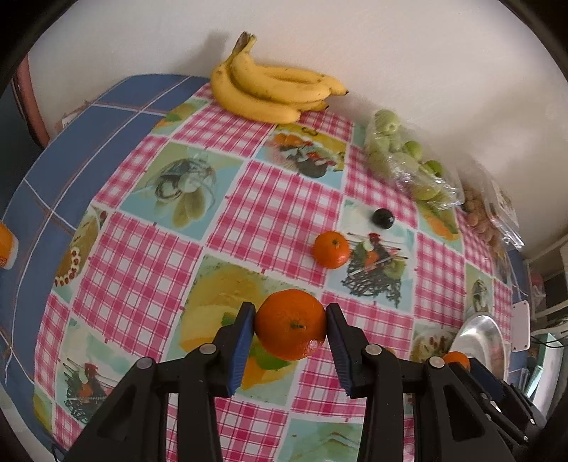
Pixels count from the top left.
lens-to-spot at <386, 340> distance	21 cm
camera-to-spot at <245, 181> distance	24 cm
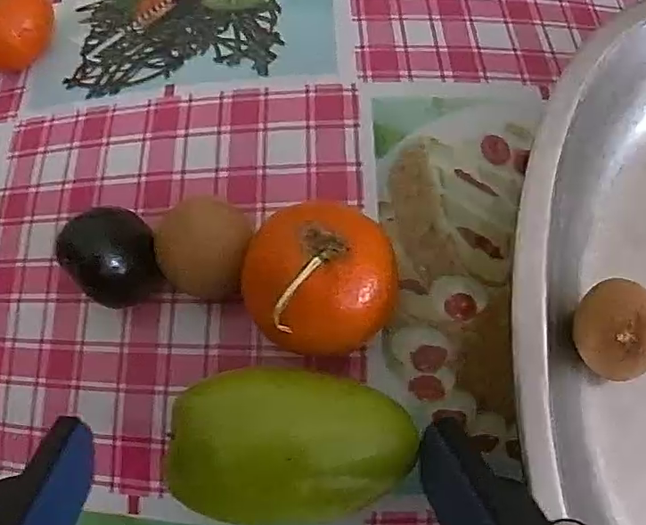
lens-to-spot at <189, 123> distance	17 cm
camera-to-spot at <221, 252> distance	13 cm
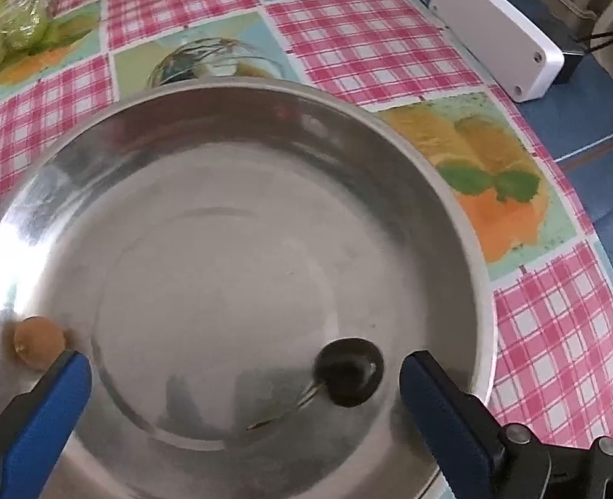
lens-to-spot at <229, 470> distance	14 cm
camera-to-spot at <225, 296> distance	17 cm
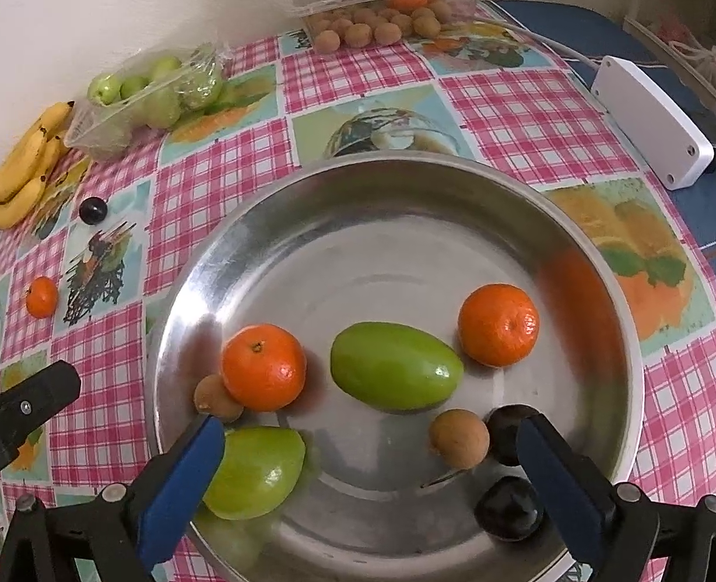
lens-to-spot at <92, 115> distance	28 cm
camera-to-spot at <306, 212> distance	20 cm
